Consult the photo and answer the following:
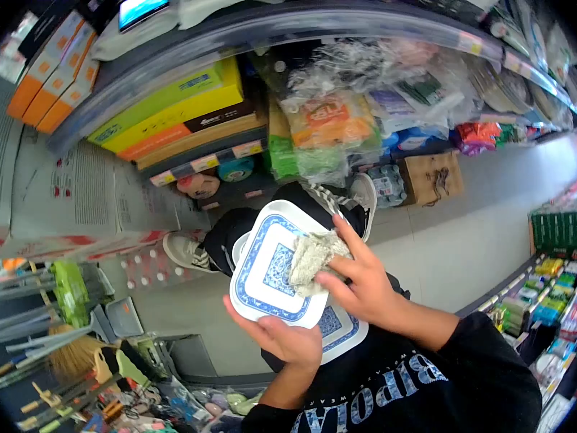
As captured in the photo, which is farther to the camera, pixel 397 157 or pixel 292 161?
pixel 397 157

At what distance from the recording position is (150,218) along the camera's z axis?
616 mm

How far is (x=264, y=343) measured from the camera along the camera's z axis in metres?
0.24

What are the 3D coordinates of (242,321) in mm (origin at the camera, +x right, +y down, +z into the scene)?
(-51, 117, 224)

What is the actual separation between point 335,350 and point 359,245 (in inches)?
9.52

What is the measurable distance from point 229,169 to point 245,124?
31.1cm

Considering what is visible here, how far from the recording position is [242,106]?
0.46m

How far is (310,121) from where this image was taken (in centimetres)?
40.4

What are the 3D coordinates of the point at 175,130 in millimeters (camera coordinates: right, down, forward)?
(-236, -182, 394)

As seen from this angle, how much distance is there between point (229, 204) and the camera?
3.024 ft

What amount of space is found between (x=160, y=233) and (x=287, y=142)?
1.757 ft

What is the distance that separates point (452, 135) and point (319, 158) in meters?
0.84

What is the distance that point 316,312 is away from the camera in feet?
0.96

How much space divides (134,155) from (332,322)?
58.3cm

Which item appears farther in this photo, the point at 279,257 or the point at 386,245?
the point at 386,245

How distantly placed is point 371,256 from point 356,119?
10.65 inches

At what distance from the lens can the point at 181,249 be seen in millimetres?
712

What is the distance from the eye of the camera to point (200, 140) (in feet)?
1.64

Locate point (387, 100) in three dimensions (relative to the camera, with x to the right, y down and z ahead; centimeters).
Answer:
(22.9, -27.1, 42.5)

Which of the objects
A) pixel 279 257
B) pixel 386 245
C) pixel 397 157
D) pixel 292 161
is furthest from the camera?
pixel 386 245

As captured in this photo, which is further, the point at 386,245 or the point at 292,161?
the point at 386,245

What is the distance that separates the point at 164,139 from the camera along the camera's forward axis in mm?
417

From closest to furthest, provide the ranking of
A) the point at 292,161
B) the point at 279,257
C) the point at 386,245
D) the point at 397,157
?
1. the point at 279,257
2. the point at 292,161
3. the point at 397,157
4. the point at 386,245
